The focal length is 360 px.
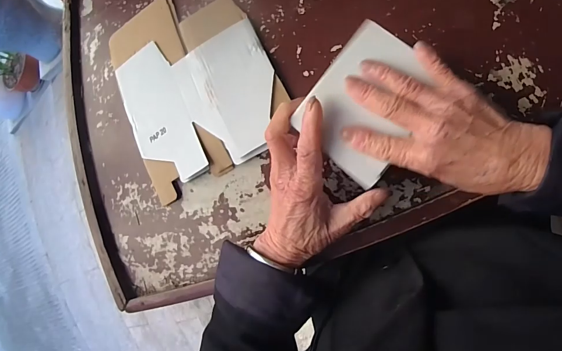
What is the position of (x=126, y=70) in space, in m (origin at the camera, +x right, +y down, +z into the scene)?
(-0.218, -0.129, 0.446)

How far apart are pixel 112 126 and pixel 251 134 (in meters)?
0.216

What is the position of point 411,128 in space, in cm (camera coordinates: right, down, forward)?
(9.8, -3.5, 25.6)

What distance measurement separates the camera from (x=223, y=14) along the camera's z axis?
410 millimetres

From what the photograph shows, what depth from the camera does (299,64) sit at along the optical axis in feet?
1.268

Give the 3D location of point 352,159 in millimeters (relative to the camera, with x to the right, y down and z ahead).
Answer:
(58, -13, 289)

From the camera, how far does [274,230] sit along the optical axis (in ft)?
1.109

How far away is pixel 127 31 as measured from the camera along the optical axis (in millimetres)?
453

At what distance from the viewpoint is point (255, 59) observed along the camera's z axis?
1.283ft

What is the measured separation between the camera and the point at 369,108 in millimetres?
272

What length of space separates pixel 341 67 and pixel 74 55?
1.446 ft

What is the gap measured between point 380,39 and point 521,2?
21.5cm

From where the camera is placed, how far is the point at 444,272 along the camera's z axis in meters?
0.274

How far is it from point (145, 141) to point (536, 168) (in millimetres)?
418

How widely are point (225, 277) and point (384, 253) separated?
16.9 cm

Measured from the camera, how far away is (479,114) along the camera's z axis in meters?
0.230

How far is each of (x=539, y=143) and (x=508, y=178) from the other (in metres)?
0.038

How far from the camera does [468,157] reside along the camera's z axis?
22.7 centimetres
